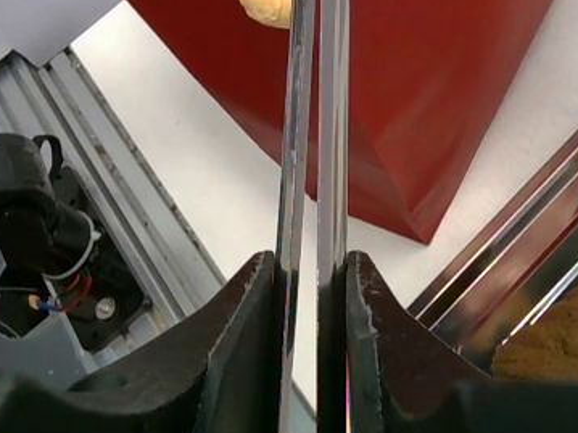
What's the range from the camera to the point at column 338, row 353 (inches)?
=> Close to 4.8 in.
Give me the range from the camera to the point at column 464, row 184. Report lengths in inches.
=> 19.0 in or so.
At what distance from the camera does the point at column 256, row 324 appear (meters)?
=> Around 0.116 m.
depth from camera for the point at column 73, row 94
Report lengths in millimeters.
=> About 733 mm.
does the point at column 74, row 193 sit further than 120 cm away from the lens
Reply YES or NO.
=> NO
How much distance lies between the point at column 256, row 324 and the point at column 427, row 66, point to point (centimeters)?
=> Around 26.7 cm.
